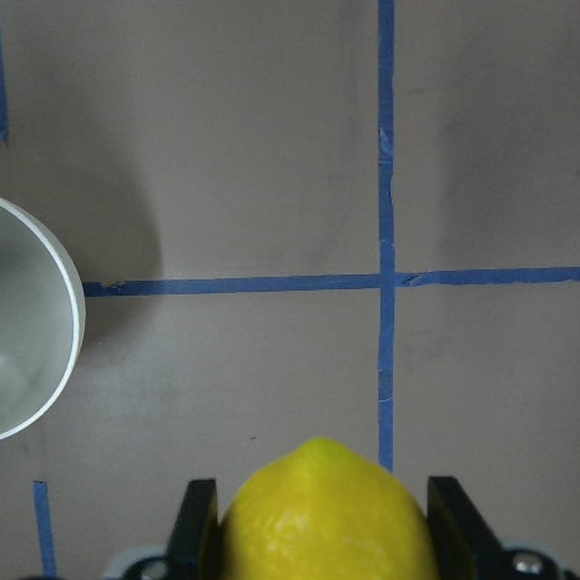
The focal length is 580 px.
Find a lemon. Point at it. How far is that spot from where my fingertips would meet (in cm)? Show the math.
Where the fingertips would meet: pixel (320, 508), depth ≈ 16.0 cm
Lemon: pixel (321, 524), depth ≈ 13.5 cm
Ahead = object depth − fingertip depth = 13.5 − 16.0 = -2.5 cm
Right of the fingertips ≈ -0.2 cm
Down from the fingertips ≈ -0.5 cm
Straight-line distance = √(ahead² + right² + down²) = √((-2.5)² + (-0.2)² + (-0.5)²) = 2.6 cm
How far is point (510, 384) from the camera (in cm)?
40.0
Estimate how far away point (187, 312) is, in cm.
38.9
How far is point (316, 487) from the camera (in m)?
0.145
